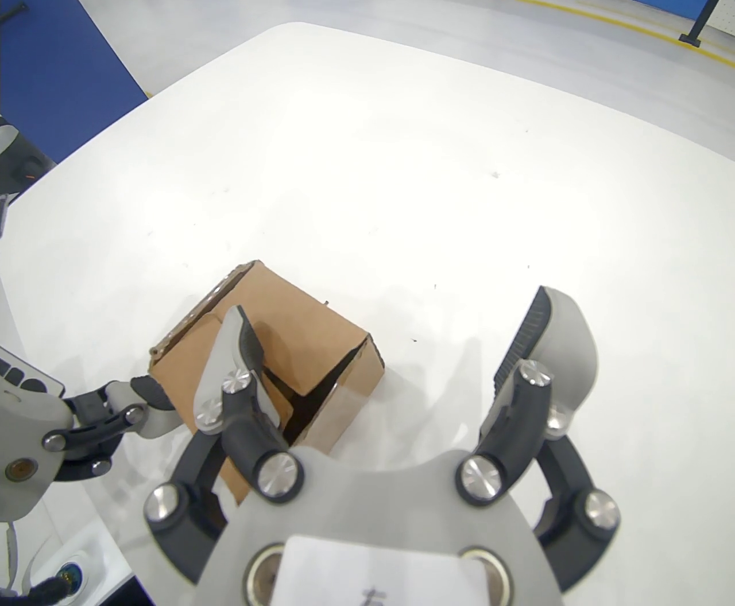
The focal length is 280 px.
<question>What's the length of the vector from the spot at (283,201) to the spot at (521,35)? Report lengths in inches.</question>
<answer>approx. 94.0 inches</answer>
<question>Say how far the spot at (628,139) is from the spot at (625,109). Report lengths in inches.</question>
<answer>approx. 62.9 inches</answer>
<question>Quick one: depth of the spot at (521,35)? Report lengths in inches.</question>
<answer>approx. 68.7 inches</answer>
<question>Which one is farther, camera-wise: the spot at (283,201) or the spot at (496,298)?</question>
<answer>the spot at (283,201)</answer>
